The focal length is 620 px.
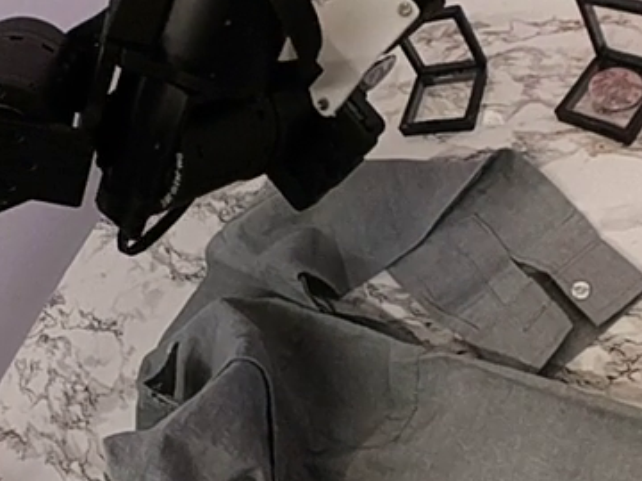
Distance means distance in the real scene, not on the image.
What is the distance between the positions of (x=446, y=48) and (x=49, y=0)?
1.758ft

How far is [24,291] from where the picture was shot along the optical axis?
760 mm

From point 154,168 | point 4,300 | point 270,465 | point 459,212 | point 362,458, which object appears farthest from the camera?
point 4,300

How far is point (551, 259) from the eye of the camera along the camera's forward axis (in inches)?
15.03

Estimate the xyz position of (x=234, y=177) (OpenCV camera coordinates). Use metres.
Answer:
(-0.039, -0.029, 0.279)

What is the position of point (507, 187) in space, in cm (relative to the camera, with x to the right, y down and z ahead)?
(13.6, -3.8, 43.5)

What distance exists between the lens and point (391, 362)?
0.382m

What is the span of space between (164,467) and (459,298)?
229mm

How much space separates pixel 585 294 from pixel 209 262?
33.5 centimetres

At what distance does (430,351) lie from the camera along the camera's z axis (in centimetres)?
36.7

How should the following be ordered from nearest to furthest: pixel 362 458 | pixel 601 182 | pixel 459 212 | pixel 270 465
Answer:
pixel 270 465
pixel 362 458
pixel 601 182
pixel 459 212

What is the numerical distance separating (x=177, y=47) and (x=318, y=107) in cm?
10.4

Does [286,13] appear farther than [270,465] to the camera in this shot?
No

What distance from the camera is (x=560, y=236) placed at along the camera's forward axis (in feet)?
1.283

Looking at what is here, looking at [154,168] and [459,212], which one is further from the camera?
[459,212]

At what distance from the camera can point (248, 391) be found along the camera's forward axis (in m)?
0.327

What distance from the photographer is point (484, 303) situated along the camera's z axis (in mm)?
391

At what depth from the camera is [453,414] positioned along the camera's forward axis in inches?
13.67

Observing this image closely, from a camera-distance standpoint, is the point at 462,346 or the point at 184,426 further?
the point at 462,346

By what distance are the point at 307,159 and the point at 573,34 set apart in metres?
0.325

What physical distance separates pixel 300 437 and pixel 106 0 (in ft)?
2.275

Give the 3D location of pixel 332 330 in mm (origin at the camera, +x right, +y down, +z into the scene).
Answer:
(8, 62, 422)

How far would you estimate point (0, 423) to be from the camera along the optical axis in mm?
622
